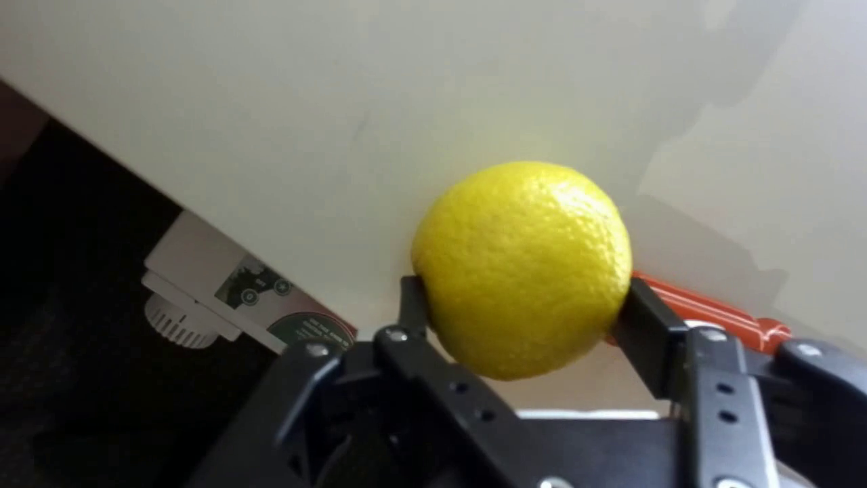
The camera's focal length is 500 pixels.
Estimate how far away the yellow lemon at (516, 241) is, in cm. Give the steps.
True size ≈ 6.7 cm
Opposite edges: (492, 166), (559, 368)
Size in the image = sqrt((559 - 492)^2 + (368 - 166)^2) = 213 px
Distance = focal length * true size / size in the image = 500 * 6.7 / 213 = 15.7 cm
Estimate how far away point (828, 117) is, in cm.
19.1
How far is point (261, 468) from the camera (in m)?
0.081
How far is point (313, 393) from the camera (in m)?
0.100
